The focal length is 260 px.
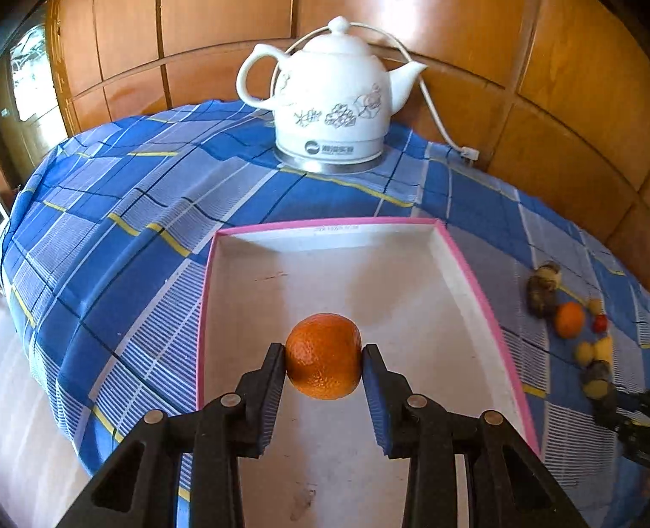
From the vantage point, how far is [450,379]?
0.498ft

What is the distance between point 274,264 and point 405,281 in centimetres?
10.5

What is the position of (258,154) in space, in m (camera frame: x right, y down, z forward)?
(-0.089, -0.148, 0.324)

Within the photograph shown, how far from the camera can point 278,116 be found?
280 millimetres

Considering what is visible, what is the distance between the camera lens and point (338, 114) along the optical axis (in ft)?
0.82

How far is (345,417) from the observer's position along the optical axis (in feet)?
0.44

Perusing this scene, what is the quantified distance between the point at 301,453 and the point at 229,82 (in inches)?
25.33

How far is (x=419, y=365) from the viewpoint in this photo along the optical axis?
0.16 metres

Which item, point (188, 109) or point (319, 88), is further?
point (188, 109)

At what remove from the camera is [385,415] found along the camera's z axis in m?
0.07

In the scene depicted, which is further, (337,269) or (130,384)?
(337,269)

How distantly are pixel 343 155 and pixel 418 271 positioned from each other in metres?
0.17

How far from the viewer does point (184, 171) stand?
0.924 ft

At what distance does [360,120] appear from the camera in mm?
258

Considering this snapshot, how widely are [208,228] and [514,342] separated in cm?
30.1

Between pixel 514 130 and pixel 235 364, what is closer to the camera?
pixel 235 364

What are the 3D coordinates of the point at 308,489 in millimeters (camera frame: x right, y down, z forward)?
(-9, 124, 104)

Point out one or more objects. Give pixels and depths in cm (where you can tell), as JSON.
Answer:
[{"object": "white electric kettle", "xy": [333, 100], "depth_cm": 23.9}, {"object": "fruit group", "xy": [584, 353]}]
